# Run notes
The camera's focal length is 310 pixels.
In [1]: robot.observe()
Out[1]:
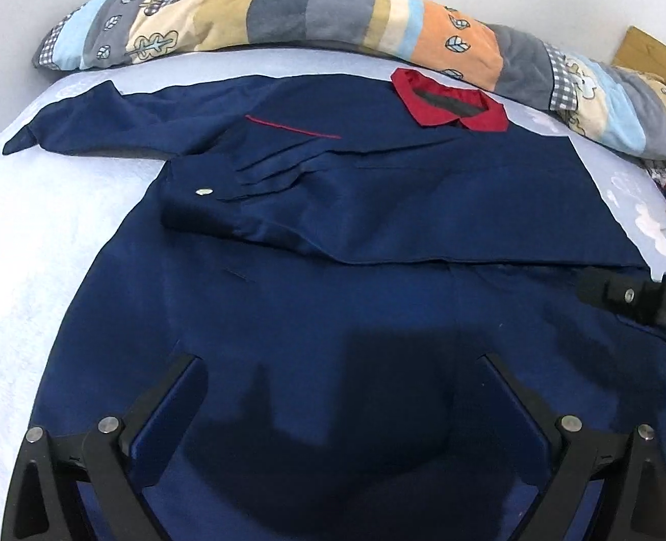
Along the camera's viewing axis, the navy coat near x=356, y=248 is twenty centimetres out.
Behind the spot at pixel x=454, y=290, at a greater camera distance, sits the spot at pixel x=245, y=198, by three centimetres.
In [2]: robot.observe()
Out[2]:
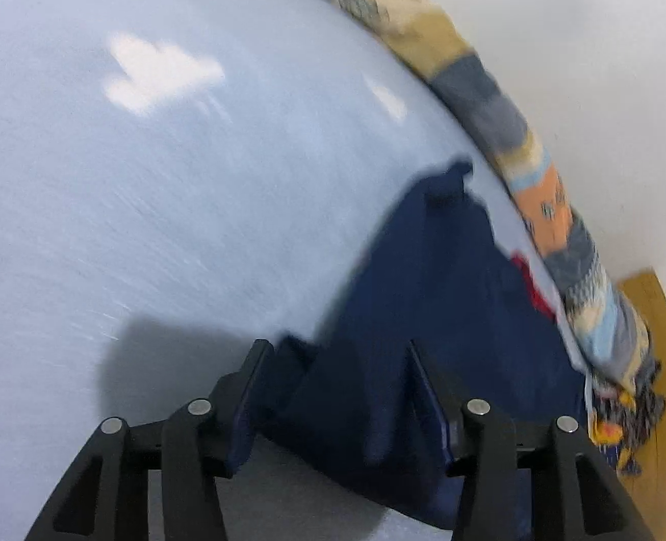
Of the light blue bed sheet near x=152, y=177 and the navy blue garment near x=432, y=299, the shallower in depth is the light blue bed sheet.
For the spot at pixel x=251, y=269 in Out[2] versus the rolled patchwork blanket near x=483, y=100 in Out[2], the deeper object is the rolled patchwork blanket near x=483, y=100 in Out[2].
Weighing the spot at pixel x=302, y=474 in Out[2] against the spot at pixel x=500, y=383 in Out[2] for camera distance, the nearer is the spot at pixel x=302, y=474 in Out[2].
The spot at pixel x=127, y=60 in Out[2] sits thirteen centimetres from the camera.
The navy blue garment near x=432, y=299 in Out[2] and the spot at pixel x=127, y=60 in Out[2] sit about twenty-five centimetres from each other.
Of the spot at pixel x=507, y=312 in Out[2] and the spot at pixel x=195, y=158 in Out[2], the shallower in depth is the spot at pixel x=195, y=158 in Out[2].
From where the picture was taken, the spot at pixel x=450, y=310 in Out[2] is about twenty-one centimetres away.
